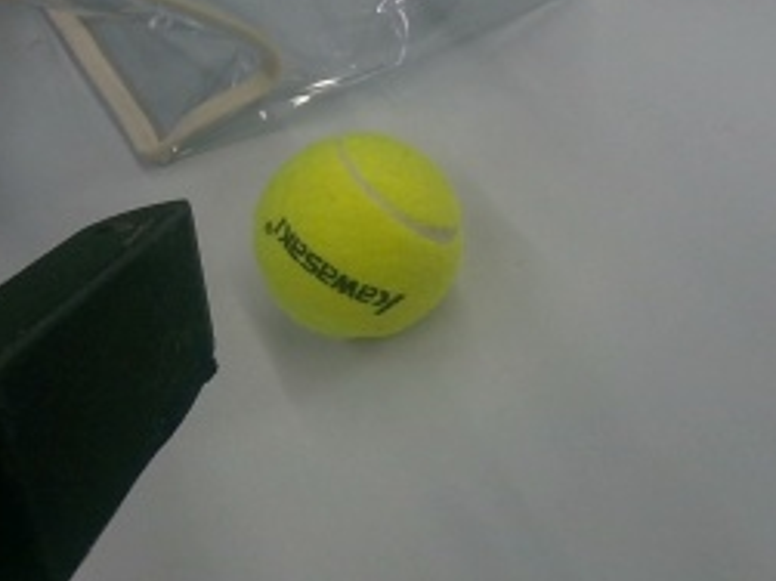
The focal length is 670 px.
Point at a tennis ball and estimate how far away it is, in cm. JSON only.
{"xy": [357, 211], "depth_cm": 19.3}
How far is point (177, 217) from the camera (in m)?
0.08
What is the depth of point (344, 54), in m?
0.33
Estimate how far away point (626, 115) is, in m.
0.31
